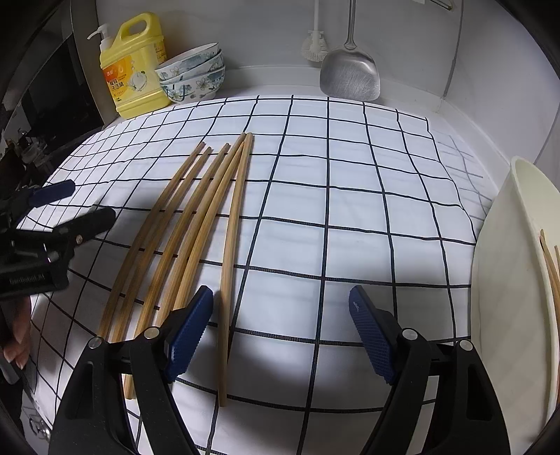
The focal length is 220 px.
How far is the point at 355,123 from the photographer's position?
0.707ft

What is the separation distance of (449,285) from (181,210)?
20.9cm

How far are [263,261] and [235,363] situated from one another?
0.063 meters

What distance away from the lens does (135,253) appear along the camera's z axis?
0.452 ft

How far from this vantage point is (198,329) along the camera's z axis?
0.289 ft

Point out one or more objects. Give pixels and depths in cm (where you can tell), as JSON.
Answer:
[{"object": "cream basin", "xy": [504, 280]}, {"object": "loose chopsticks", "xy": [196, 238], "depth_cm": 14.2}]

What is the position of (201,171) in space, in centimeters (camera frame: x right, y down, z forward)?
(-7.4, -6.3, 18.4)

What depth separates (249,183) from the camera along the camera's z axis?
17.0cm

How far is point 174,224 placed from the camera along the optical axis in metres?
0.151

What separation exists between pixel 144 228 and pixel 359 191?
176 millimetres

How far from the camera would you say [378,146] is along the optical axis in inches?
7.78

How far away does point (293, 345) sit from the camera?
0.104m

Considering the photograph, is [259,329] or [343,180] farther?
[343,180]

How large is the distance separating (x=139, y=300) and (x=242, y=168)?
0.437 feet

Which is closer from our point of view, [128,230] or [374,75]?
[128,230]

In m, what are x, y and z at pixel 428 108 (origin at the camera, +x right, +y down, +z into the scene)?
(0.296, -0.262, 0.296)

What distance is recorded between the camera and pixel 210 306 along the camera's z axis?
0.350 ft

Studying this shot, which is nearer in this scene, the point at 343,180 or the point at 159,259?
the point at 159,259
